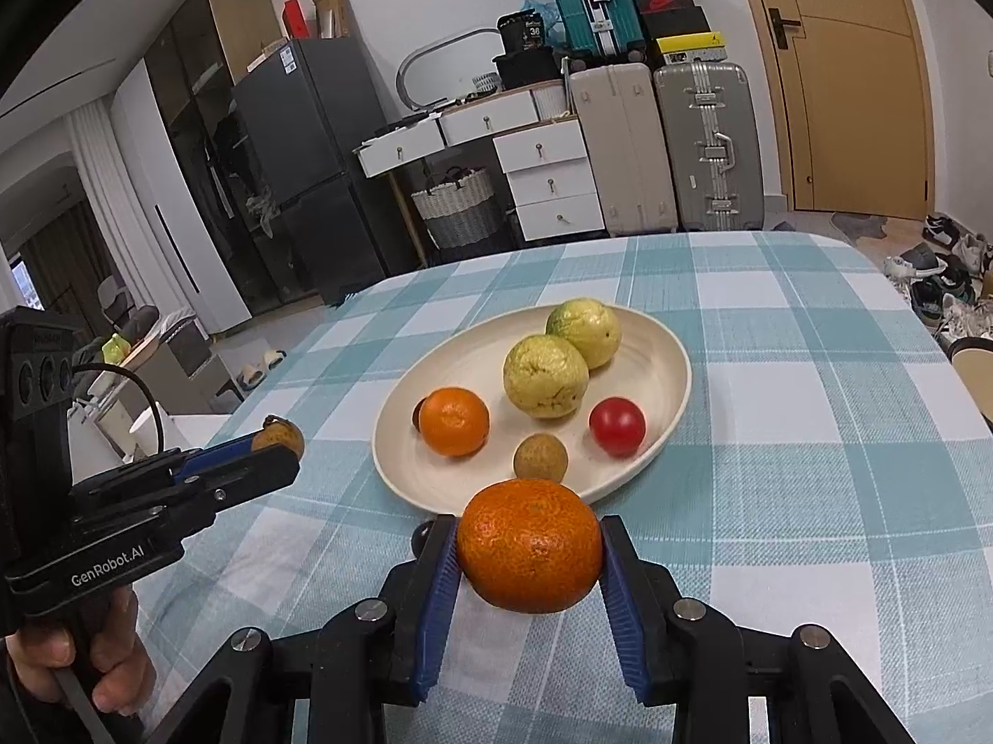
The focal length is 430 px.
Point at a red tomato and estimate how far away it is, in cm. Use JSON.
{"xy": [618, 426], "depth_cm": 20.8}
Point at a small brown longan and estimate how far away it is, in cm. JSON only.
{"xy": [540, 461], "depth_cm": 20.5}
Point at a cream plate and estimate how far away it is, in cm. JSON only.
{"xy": [669, 353], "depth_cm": 25.1}
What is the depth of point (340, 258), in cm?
195.6
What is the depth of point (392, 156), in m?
1.51
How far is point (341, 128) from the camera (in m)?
1.50
